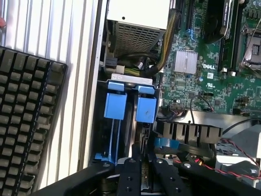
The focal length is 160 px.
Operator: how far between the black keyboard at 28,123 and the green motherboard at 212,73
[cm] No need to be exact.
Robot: 37 cm
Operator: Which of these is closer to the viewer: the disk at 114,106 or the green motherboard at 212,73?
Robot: the disk
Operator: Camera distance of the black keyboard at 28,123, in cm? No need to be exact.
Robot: 28 cm
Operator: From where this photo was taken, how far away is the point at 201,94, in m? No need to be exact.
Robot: 0.33 m
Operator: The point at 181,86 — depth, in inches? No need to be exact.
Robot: 13 in
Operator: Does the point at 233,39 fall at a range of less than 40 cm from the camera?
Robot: yes
